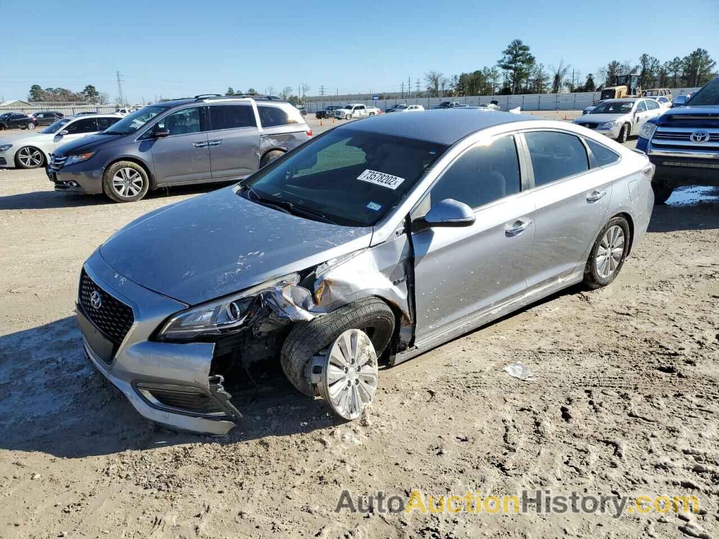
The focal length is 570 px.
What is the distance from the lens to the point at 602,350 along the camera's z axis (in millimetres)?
4355

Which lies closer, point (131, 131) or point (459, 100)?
point (131, 131)

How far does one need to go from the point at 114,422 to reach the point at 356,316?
1.56m

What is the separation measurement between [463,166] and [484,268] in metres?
0.73

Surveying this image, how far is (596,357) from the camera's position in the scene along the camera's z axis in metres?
4.23

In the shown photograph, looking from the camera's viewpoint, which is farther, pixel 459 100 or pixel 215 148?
pixel 459 100

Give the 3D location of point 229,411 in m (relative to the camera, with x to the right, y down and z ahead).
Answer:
(-0.70, 0.77, 3.08)

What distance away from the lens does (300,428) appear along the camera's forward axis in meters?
3.31

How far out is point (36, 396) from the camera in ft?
11.8

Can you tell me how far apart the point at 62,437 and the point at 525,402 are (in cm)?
276

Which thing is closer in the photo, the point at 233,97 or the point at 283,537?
the point at 283,537

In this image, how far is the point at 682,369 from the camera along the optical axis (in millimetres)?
4047

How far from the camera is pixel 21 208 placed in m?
9.70

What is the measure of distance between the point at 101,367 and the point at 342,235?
1564 millimetres

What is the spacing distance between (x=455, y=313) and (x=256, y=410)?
1.47 meters

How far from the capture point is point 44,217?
8992 mm

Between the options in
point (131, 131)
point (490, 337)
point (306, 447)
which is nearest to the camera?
point (306, 447)

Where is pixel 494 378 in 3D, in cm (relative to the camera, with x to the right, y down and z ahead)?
(92, 75, 392)

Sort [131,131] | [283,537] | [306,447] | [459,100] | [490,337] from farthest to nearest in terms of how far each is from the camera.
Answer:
1. [459,100]
2. [131,131]
3. [490,337]
4. [306,447]
5. [283,537]

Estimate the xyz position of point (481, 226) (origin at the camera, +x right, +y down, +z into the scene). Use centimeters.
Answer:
(84, -30, 392)

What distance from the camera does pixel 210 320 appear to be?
2979mm

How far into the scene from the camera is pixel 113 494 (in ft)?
9.13

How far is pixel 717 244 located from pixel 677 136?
7.66ft
